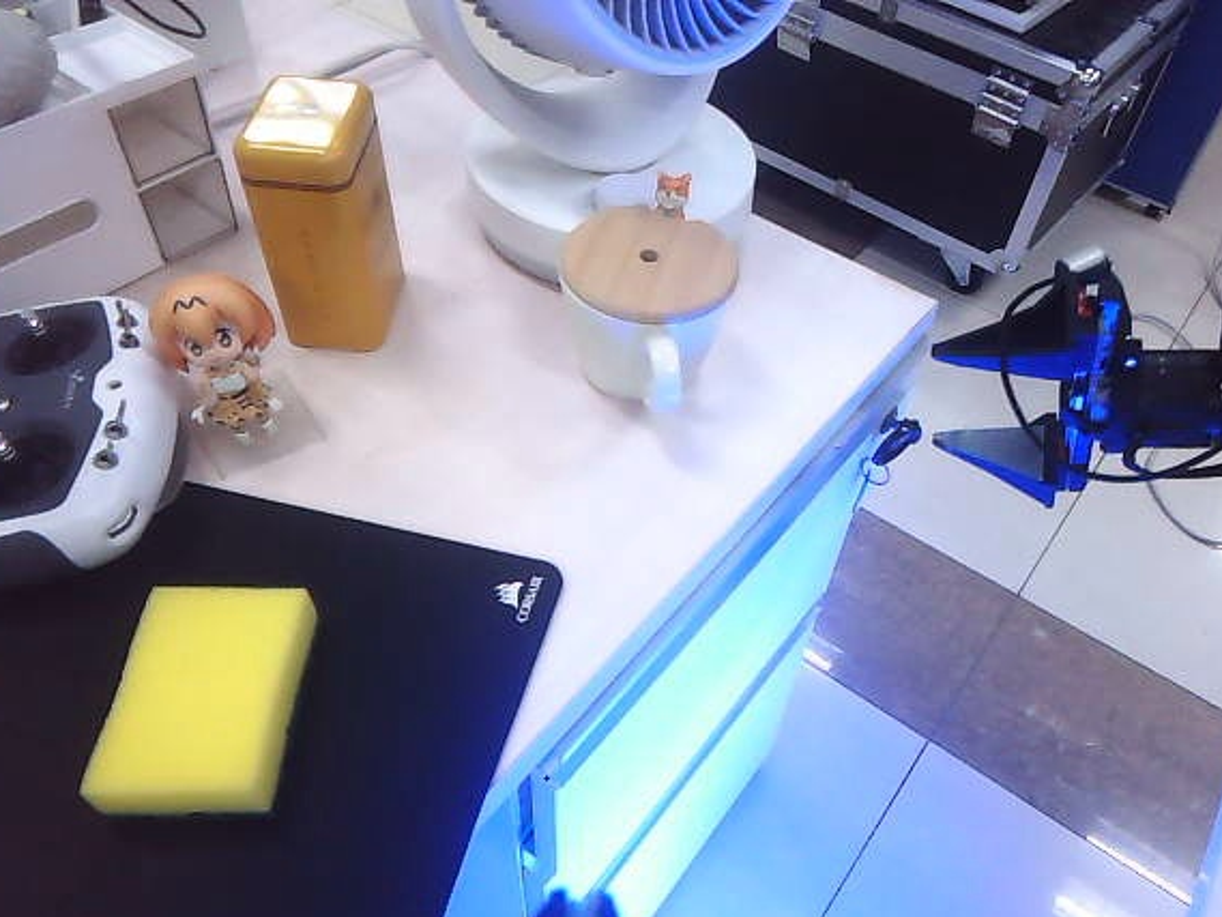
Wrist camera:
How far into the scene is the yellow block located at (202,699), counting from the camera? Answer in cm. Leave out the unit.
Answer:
41.5
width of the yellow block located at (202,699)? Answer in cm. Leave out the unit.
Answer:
7.3
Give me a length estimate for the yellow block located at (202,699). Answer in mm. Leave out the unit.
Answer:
103
